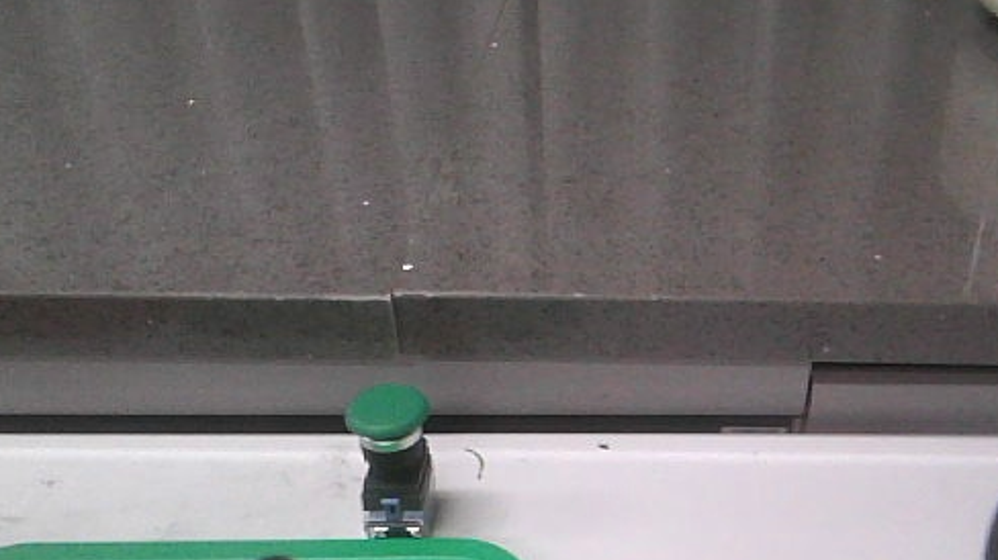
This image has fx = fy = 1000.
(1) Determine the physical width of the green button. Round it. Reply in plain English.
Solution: The green button has a width of 4 centimetres.
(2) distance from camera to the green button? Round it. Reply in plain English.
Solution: The distance from the camera to the green button is 47 centimetres.
